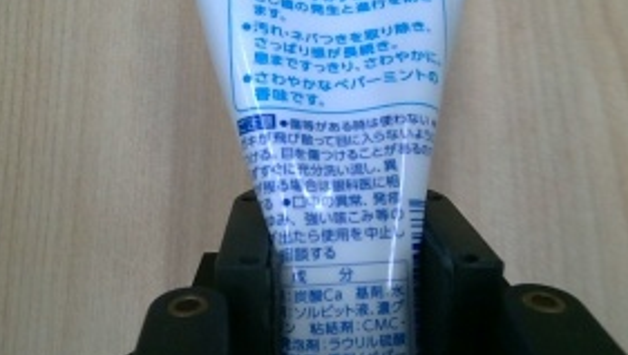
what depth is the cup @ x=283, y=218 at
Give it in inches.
Cup not found
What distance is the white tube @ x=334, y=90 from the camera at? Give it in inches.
3.1
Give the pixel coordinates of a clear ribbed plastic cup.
No clear ribbed plastic cup in view
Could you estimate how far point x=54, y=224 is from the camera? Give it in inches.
5.0
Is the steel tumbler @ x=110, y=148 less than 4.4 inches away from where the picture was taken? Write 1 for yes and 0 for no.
No steel tumbler visible
